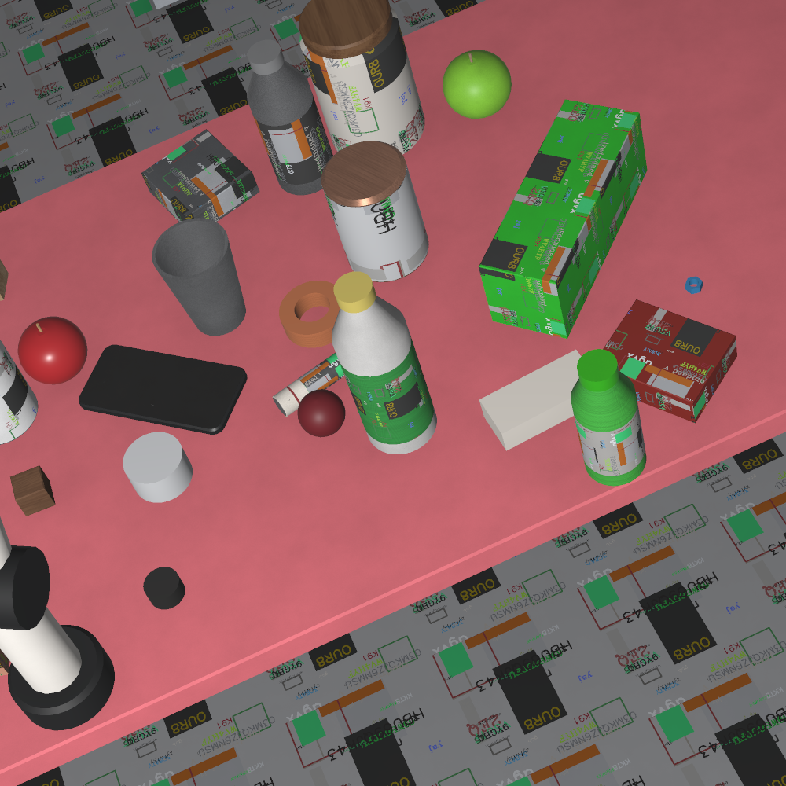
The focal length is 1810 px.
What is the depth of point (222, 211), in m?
1.68
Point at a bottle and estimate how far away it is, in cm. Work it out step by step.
Position in the image: (607, 420)
Edges: (576, 423), (638, 411)
Span in the image = √((638 − 576)² + (423 − 411)²) = 63 px
True span ≈ 4.8 cm
Distance = focal length × true span ÷ span in the image = 1810 × 4.8 ÷ 63 = 137.9 cm
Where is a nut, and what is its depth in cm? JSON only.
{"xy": [692, 281], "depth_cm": 152.4}
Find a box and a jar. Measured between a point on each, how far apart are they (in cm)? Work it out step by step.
Box: pixel (200, 180), depth ≈ 167.7 cm
Jar: pixel (361, 72), depth ≈ 158.3 cm
Gap across the image ≈ 17.2 cm
Depth gap = 167.7 − 158.3 = 9.4 cm
Straight-line distance = √(gap across the image² + depth gap²) = √(17.2² + 9.4²) = 19.6 cm
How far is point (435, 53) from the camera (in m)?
1.75
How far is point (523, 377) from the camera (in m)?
1.48
